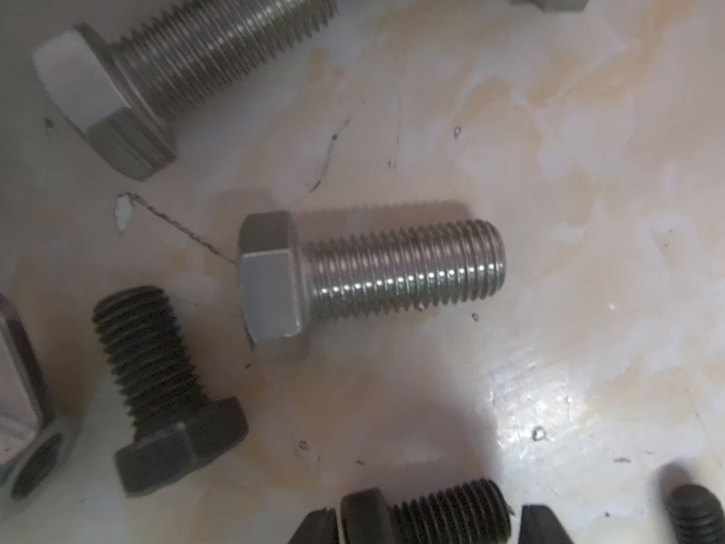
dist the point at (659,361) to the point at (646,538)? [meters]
The distance is about 0.041 m.
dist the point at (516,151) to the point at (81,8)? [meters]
The distance is about 0.091 m.
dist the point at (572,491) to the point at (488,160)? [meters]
The distance is about 0.075 m.
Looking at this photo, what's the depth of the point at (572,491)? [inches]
It's 4.3 in away.
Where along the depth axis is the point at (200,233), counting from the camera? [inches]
It's 4.1 in away.
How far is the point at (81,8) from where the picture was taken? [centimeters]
Estimated at 10.0 cm.
